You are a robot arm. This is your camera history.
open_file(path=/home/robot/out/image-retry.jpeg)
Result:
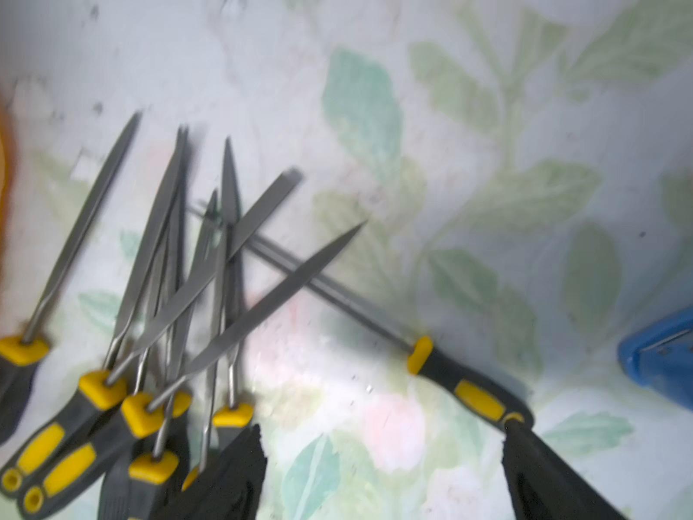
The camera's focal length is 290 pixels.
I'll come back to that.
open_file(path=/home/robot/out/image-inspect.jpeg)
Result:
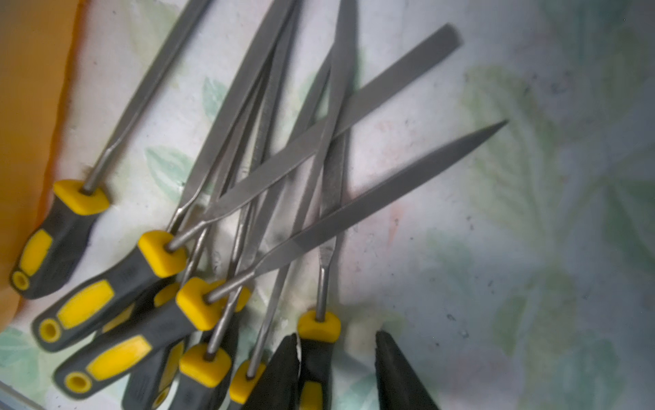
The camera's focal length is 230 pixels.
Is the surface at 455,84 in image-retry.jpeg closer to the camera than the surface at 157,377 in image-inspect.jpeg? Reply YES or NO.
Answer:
NO
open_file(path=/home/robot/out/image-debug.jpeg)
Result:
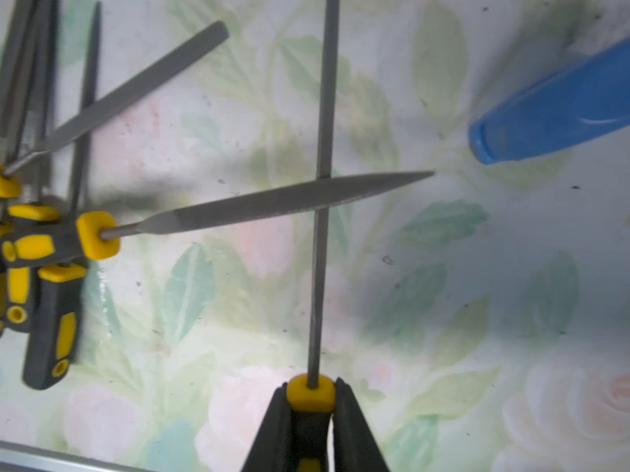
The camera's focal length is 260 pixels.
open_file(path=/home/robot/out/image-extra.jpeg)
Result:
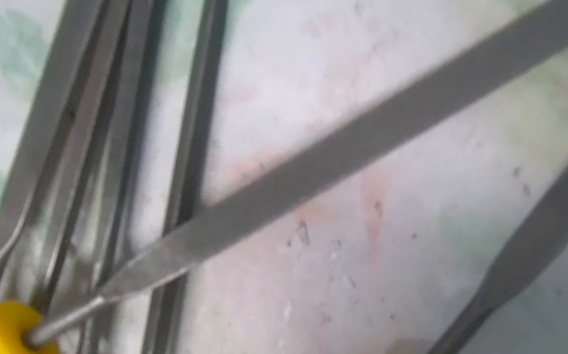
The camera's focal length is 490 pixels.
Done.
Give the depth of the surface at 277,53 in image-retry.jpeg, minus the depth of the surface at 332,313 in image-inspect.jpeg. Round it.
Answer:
3 cm
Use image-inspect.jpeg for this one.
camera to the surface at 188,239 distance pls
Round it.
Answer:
9 cm
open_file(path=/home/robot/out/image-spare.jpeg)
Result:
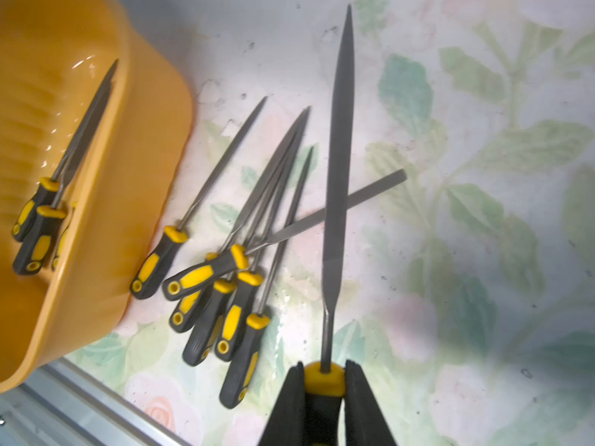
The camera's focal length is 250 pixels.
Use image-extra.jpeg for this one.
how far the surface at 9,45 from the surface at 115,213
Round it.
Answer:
4 cm
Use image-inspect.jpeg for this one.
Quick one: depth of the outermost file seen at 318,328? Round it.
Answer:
9 cm
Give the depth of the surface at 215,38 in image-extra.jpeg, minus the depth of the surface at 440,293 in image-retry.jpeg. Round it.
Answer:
-3 cm
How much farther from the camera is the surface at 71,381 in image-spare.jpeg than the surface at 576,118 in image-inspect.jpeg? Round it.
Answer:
17 cm
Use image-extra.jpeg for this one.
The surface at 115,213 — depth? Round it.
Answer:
10 cm
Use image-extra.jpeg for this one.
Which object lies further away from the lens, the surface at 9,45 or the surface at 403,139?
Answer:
the surface at 9,45
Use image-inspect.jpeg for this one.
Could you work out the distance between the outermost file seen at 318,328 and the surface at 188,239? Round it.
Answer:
6 cm
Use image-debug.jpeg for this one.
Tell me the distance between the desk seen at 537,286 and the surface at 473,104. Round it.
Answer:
10 cm
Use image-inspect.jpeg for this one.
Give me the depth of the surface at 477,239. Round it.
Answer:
8 cm
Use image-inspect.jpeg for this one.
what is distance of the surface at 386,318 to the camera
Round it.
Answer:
9 cm
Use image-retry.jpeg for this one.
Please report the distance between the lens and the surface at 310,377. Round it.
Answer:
14 cm
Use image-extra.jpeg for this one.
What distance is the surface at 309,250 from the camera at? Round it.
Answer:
9 cm
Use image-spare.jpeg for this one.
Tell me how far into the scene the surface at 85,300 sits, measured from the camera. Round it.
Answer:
18 cm
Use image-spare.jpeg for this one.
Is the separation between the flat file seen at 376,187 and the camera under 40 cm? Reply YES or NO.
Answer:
YES
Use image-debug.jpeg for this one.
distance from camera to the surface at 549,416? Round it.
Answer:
16 cm
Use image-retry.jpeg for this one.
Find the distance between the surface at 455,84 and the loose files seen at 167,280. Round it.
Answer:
15 cm
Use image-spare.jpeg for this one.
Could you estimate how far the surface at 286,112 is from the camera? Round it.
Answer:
19 cm
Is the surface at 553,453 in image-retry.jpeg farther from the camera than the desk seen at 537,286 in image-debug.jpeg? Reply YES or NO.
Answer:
NO
